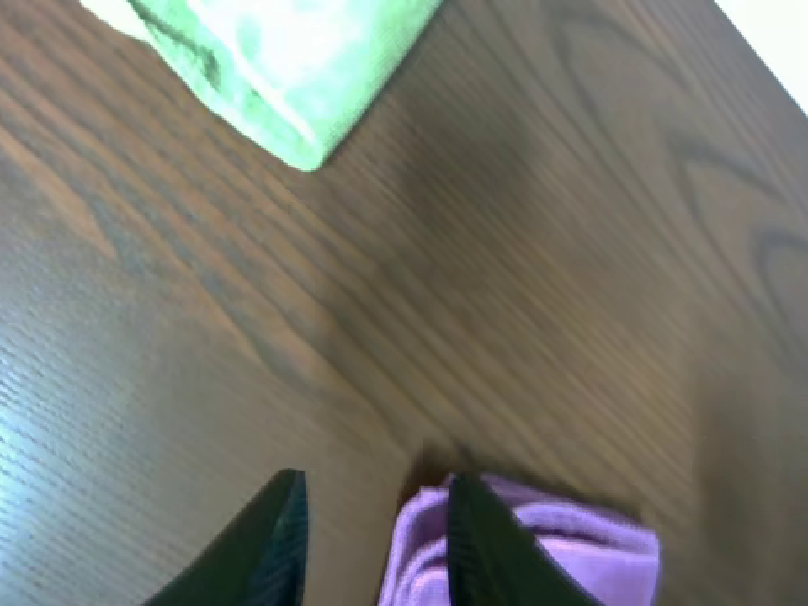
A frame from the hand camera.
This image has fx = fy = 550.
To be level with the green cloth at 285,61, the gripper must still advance 0.157 m.
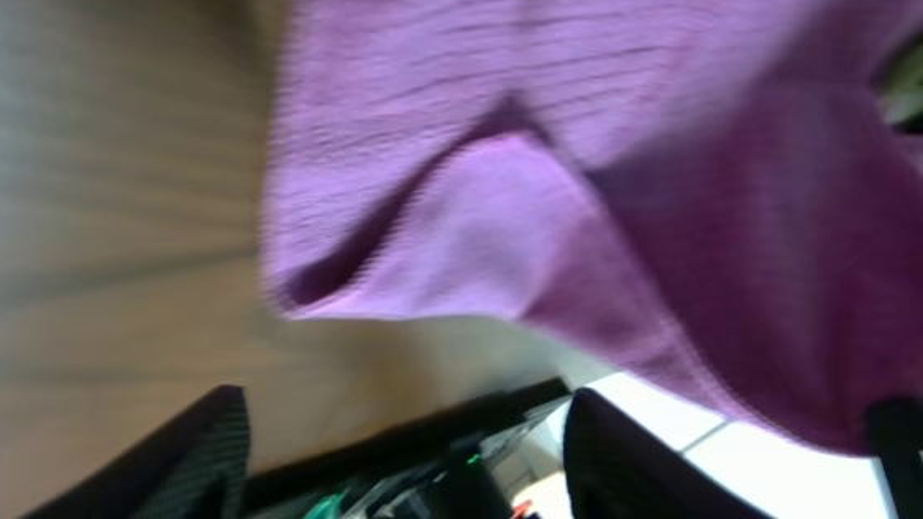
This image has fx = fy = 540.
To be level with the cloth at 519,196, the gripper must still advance 0.103 m.
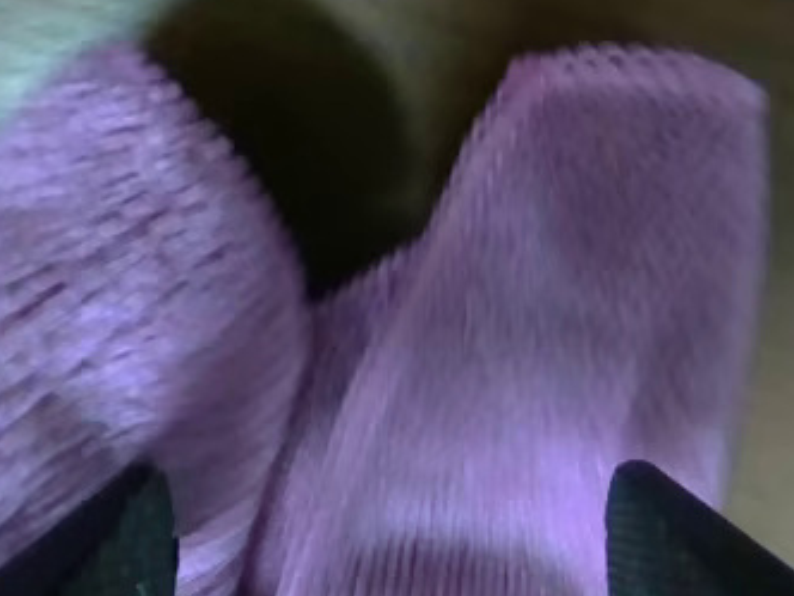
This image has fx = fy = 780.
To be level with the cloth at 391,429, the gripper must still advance 0.023 m.
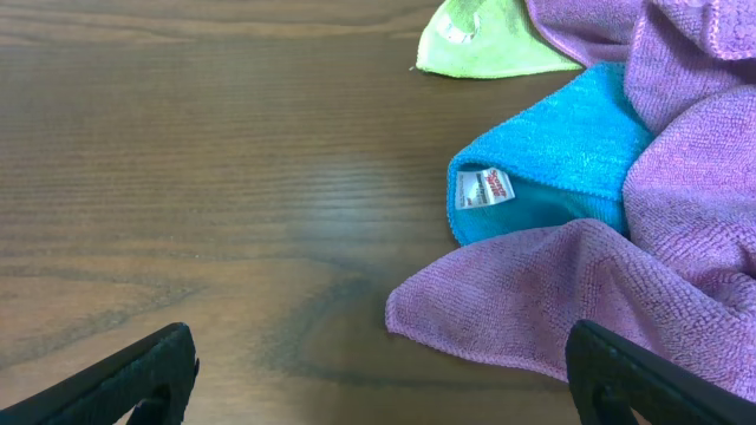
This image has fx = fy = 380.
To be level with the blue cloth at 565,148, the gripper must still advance 0.125 m.
